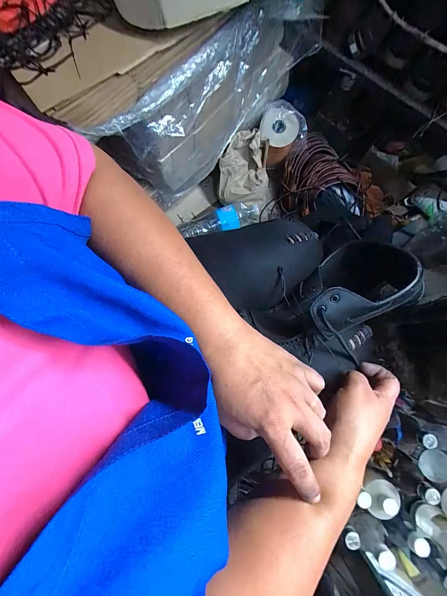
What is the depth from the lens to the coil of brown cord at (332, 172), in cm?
76.3
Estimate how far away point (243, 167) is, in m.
0.72
